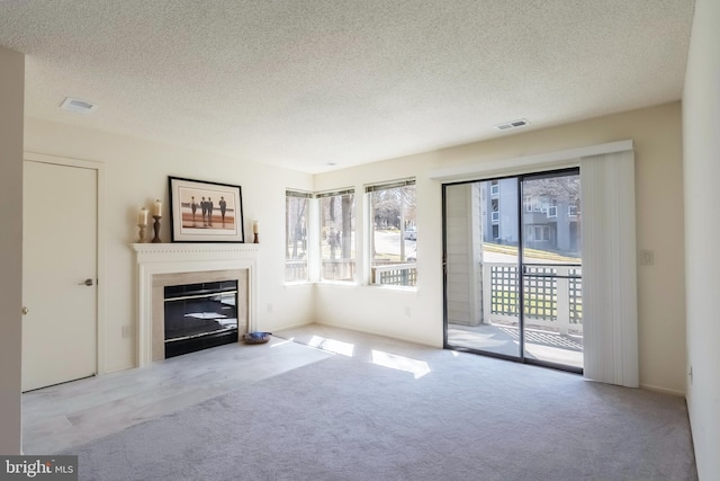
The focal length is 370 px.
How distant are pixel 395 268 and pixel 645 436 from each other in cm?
321

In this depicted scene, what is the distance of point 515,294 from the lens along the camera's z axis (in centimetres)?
443

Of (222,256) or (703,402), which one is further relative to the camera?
(222,256)

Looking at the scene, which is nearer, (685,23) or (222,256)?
(685,23)

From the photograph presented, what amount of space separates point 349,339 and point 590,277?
279cm

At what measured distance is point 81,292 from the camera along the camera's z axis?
345cm

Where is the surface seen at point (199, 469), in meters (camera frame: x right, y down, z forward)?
(-0.88, 1.26, 2.02)

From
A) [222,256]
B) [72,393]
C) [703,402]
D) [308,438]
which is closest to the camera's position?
[703,402]

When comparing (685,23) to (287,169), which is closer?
(685,23)

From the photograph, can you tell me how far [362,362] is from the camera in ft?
12.5

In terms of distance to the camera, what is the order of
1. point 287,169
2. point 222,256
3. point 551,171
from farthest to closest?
point 287,169, point 222,256, point 551,171

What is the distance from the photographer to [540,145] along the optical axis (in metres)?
3.65

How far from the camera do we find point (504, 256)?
4.21 m

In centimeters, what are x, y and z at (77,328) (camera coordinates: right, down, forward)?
(-263, 82, 340)

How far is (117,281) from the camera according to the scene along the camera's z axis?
3686mm

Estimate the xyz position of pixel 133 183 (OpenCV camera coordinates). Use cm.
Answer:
(-237, -60, 382)

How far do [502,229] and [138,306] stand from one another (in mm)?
3974

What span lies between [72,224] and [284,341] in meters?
2.54

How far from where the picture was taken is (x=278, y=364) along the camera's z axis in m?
3.77

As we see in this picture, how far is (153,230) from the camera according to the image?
3.97m

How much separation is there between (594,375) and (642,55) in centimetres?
257

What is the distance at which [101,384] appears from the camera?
3283mm

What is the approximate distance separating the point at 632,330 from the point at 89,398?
4.55 meters
